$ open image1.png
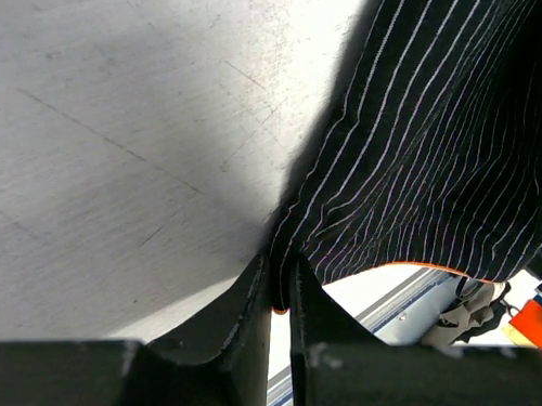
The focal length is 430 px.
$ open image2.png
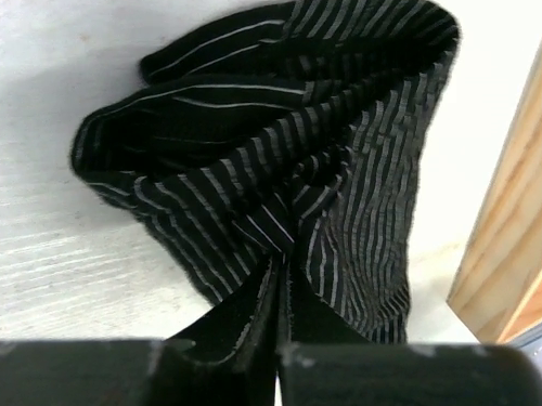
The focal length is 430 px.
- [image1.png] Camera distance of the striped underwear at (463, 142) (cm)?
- 15.5 cm.
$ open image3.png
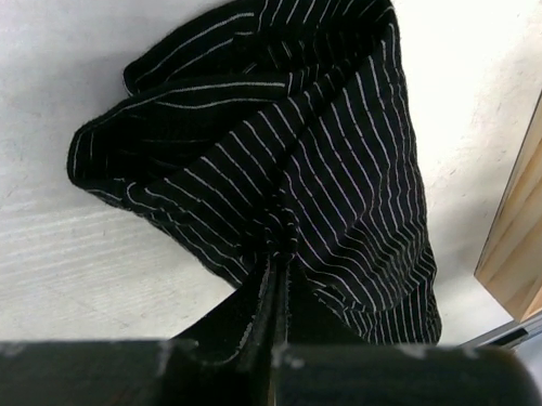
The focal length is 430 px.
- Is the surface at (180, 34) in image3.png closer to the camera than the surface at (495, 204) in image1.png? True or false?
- True.
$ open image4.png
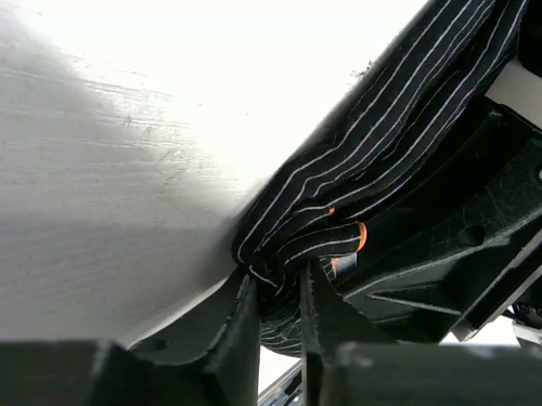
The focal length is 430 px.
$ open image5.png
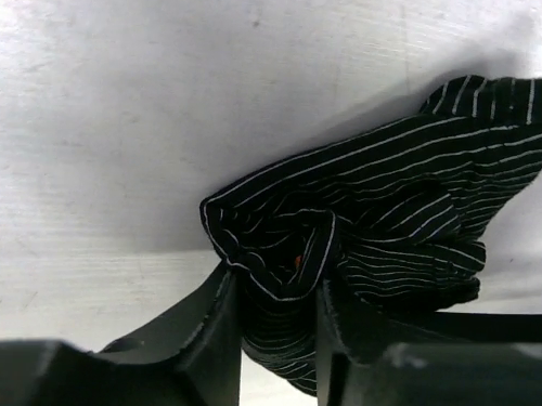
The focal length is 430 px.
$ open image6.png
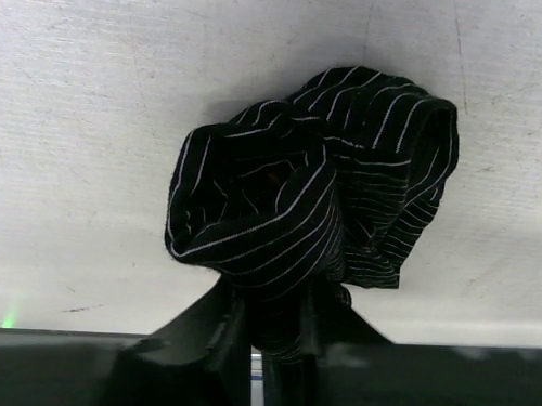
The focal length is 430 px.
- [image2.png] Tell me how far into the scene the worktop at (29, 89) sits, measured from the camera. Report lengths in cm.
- 10.6 cm.
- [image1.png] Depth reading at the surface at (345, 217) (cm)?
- 14.6 cm.
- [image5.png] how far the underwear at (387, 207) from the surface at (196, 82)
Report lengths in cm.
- 7.7 cm.
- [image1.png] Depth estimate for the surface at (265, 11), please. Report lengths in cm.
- 8.0 cm.
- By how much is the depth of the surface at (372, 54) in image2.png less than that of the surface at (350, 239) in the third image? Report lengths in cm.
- 5.1 cm.
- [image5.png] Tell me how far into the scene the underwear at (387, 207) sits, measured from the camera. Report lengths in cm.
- 14.7 cm.
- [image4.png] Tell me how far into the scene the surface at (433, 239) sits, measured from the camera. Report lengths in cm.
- 15.4 cm.
